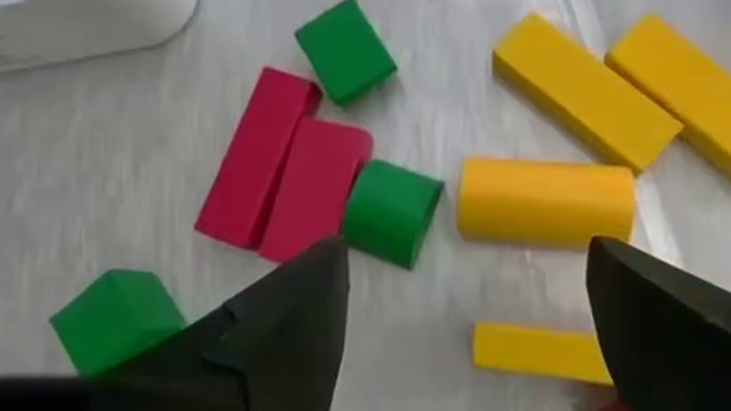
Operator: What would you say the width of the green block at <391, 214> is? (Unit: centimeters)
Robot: 3.2cm.
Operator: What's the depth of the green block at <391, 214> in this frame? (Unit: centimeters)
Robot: 20.9cm.
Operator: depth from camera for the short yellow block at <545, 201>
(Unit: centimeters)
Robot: 19.4cm.
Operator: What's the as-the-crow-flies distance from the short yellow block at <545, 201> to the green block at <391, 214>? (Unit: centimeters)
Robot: 5.7cm.
